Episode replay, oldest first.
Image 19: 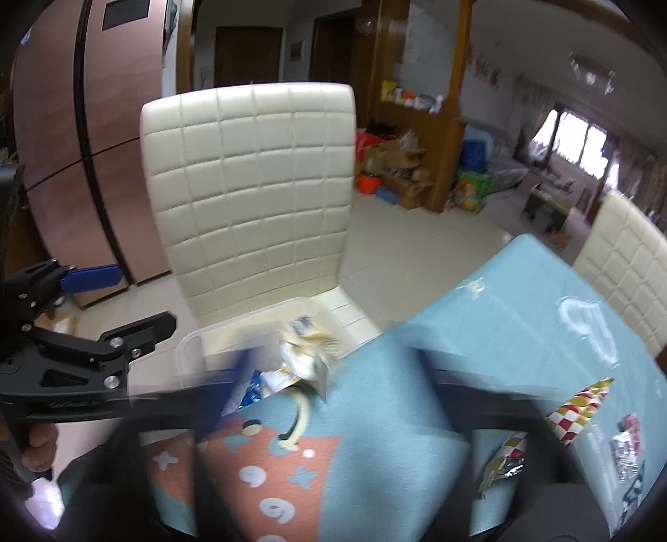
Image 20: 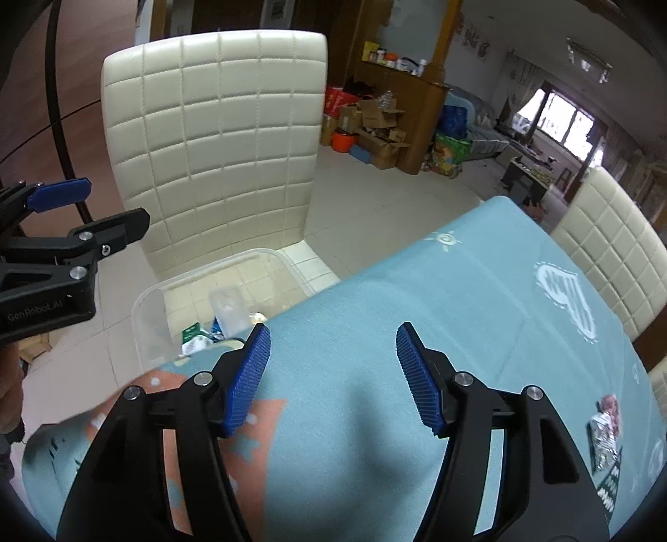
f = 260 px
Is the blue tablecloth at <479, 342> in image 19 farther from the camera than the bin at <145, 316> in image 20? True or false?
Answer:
false
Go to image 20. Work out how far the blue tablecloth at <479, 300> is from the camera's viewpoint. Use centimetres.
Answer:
about 22.7 cm
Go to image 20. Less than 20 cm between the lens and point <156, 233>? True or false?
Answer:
false
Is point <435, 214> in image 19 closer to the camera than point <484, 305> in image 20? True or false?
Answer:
false
